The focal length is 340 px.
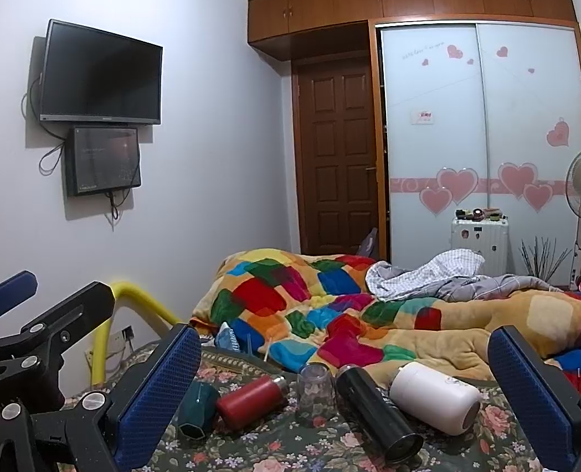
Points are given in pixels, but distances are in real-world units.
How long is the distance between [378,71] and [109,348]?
7.672 ft

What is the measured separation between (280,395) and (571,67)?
2575 millimetres

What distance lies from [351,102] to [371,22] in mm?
880

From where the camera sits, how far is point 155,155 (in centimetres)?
173.9

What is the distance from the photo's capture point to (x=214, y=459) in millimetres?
445

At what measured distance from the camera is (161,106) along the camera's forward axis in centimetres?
174.3

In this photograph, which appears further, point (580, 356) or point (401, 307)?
point (401, 307)

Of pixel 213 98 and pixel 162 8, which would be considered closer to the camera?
pixel 162 8

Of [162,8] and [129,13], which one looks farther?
[162,8]

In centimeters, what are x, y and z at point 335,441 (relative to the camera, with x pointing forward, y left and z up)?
(45.7, -5.9, -31.8)

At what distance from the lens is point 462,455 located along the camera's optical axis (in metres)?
0.371

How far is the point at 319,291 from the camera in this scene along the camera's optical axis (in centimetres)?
124.1

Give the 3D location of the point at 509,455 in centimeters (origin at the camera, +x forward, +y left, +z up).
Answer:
(34.2, -30.1, -32.5)

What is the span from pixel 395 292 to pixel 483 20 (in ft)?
6.593

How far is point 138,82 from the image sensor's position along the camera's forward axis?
1.467 m

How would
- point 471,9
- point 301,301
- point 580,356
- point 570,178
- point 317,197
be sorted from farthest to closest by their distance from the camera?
point 317,197 → point 471,9 → point 570,178 → point 301,301 → point 580,356

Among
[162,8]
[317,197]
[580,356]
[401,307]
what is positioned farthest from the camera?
[317,197]

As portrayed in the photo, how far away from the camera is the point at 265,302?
1066mm

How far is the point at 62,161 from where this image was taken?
3.967 ft

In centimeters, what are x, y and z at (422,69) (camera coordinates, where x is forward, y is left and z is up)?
(202.9, -87.2, 115.3)

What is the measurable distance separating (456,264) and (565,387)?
1.230m

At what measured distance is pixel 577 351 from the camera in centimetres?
58.0

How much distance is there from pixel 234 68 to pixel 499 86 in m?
1.916
